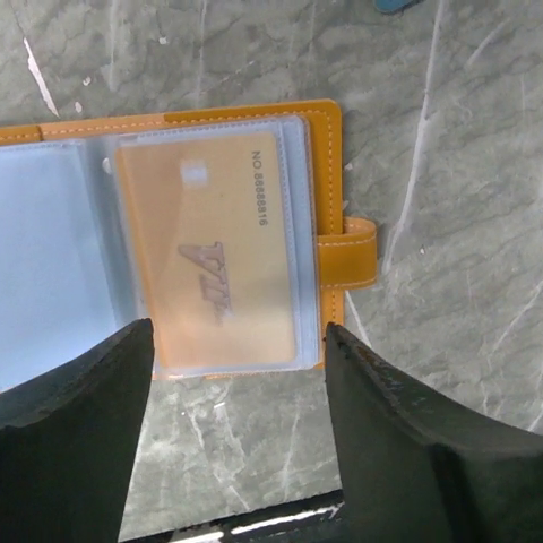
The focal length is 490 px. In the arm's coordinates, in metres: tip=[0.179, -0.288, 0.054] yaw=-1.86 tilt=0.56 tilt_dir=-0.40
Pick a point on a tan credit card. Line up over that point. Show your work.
Tan credit card: at (200, 183)
Where the gripper would land: (235, 295)
Gap right in the image ~ -0.012 m
Gap up in the image ~ 0.040 m
Image right, in the arm's axes = (cos(yaw), sin(yaw)) = (cos(-1.86), sin(-1.86)) = (-0.285, -0.958)
Image up, in the arm's axes = (-sin(yaw), cos(yaw)) = (0.958, -0.285)
Move = gap right * image right + gap up * image up = -0.012 * (-0.285, -0.958) + 0.040 * (0.958, -0.285) = (0.042, 0.000) m
New position = tip + move = (0.179, -0.288) + (0.042, 0.000) = (0.221, -0.288) m
Length of the move = sqrt(0.042**2 + 0.000**2) = 0.042 m
Lined up to begin with (within 0.02 m)? 0.042 >= 0.02, so no
